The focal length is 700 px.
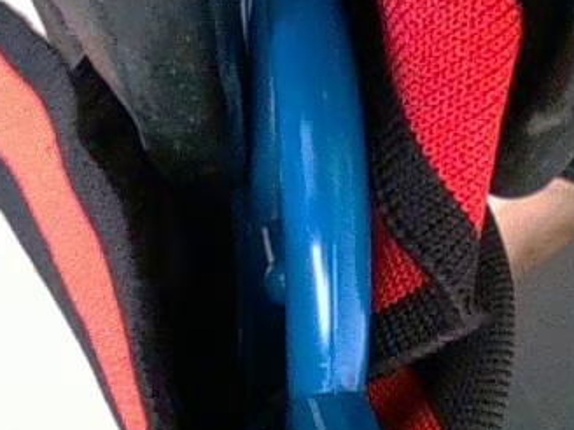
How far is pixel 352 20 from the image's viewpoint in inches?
2.98

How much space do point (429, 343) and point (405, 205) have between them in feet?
0.053

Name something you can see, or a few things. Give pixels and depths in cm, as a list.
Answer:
- black-and-red knit garment (431, 23): 6.6 cm

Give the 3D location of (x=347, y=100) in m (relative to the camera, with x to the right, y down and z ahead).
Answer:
(0.006, -0.012, 0.072)

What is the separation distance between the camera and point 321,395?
7.3cm

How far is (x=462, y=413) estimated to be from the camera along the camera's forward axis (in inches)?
3.16

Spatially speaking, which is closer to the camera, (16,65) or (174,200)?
(174,200)

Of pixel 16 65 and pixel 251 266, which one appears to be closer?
pixel 251 266

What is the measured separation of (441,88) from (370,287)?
23 mm

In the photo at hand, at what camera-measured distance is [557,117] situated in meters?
0.076

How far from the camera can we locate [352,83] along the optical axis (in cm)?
7.2

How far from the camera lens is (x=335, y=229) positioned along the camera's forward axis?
71 mm

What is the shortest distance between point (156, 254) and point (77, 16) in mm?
29

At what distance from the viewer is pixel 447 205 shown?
0.072 m

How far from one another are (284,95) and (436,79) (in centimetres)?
1.6

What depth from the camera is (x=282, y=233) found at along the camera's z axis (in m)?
0.075

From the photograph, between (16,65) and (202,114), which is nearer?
(202,114)

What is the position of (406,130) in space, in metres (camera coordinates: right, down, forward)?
(0.012, -0.009, 0.071)
